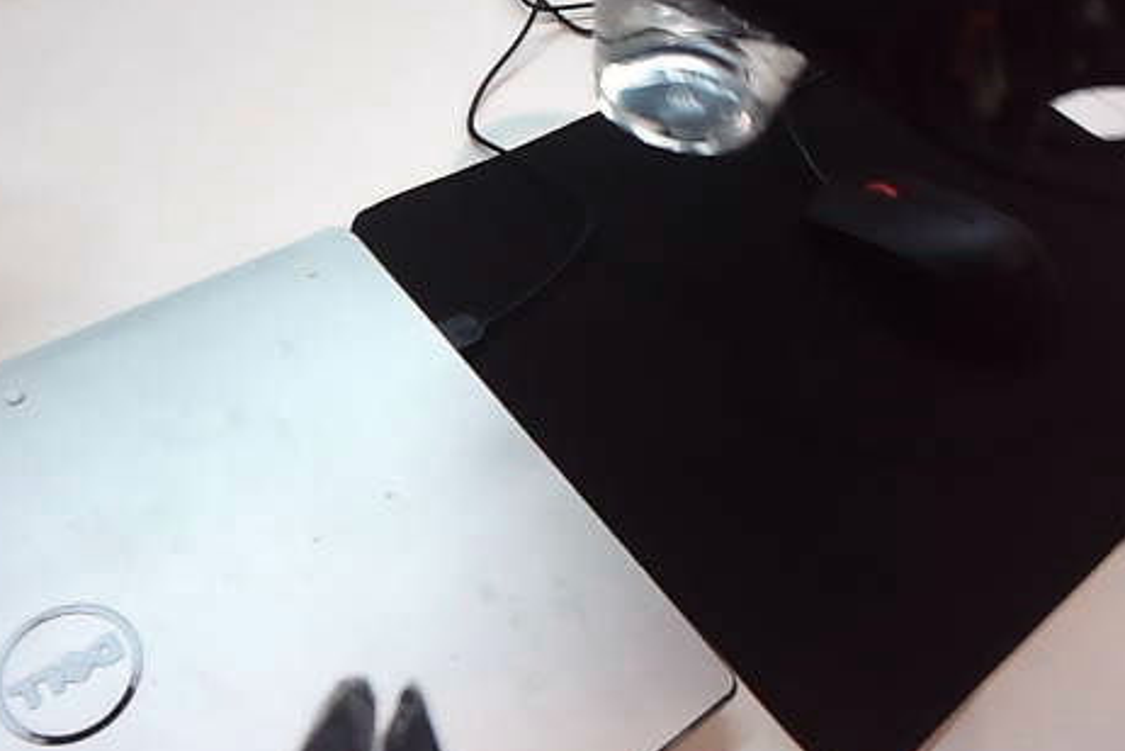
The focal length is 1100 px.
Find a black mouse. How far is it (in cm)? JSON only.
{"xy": [946, 258], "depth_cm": 45.7}
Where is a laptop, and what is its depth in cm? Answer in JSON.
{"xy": [40, 616], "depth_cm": 32.6}
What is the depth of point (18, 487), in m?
0.352
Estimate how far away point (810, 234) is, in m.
0.495
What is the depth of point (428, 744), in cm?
31.3
